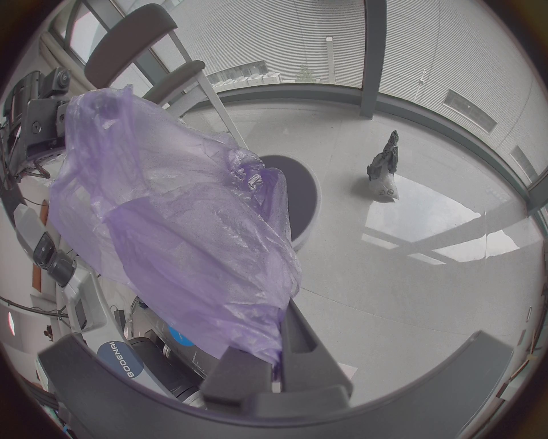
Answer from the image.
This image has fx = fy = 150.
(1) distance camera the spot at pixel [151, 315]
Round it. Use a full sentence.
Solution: The depth of the spot at pixel [151, 315] is 0.25 m.
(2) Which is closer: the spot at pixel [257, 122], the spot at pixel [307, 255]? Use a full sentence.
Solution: Between the spot at pixel [257, 122] and the spot at pixel [307, 255], the one closer to the camera is the spot at pixel [307, 255].
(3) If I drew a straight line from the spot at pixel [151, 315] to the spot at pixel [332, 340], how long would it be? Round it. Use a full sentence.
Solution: The estimated distance from the spot at pixel [332, 340] to the spot at pixel [151, 315] is 0.50 m.
